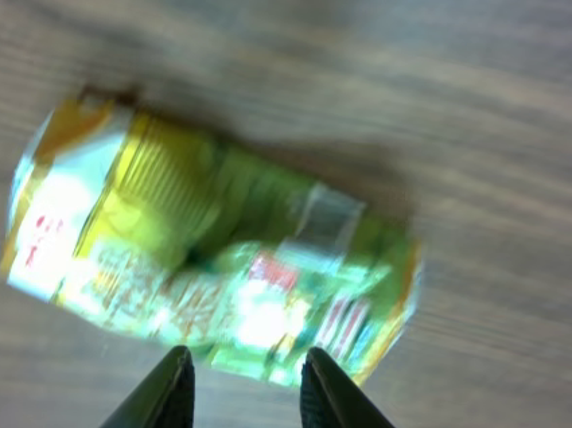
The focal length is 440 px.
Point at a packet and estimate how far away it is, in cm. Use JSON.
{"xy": [178, 238], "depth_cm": 13.7}
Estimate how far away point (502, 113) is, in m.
0.139
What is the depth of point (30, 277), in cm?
14.6
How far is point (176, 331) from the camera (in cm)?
14.8
